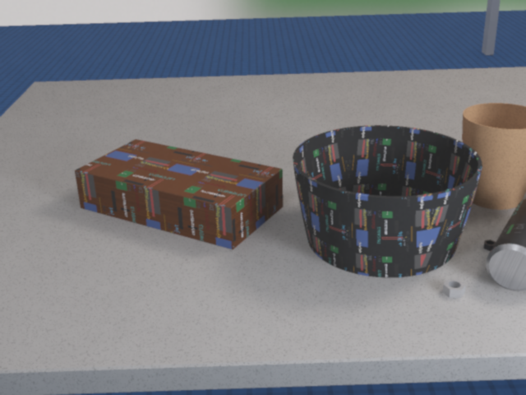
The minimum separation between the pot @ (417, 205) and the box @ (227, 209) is 4 cm.
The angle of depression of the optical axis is 26°.
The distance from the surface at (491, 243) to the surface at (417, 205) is 16 cm.
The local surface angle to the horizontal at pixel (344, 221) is 81°.
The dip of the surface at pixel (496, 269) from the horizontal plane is 90°.
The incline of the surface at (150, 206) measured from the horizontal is 90°.
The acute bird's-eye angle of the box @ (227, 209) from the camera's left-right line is 30°.
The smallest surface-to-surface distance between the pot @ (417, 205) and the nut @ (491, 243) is 3 cm.
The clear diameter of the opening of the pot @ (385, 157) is 20 cm.
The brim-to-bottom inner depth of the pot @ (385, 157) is 10 cm.
